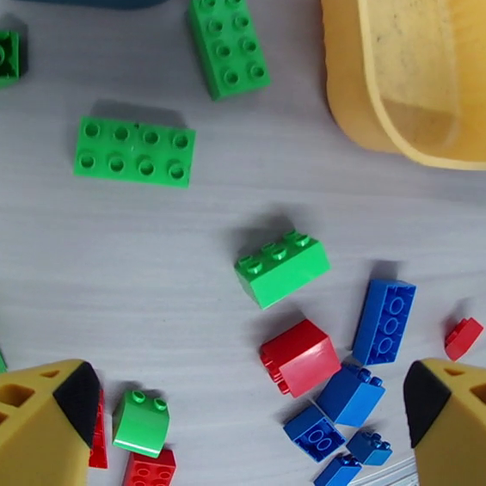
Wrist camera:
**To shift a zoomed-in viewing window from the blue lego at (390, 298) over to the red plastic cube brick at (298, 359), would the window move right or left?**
left

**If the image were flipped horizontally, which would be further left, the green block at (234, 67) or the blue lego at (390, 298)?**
the blue lego

